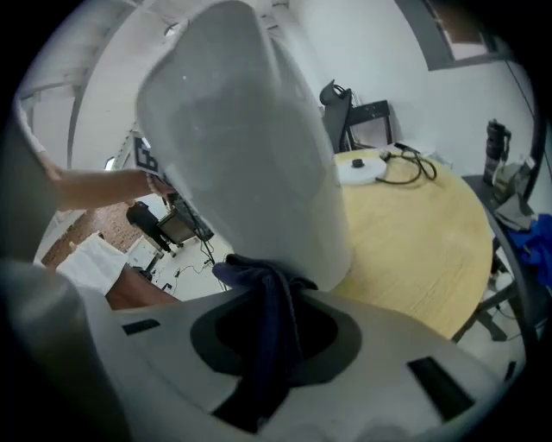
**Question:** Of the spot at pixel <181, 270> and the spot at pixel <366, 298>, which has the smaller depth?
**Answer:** spot at pixel <366, 298>

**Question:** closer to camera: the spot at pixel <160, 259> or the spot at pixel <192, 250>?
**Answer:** spot at pixel <192, 250>

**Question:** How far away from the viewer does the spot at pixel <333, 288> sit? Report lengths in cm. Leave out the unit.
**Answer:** 14.0

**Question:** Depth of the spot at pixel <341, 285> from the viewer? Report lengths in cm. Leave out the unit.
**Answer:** 13.9

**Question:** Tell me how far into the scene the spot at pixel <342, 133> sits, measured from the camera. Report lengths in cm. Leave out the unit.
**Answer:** 77.3

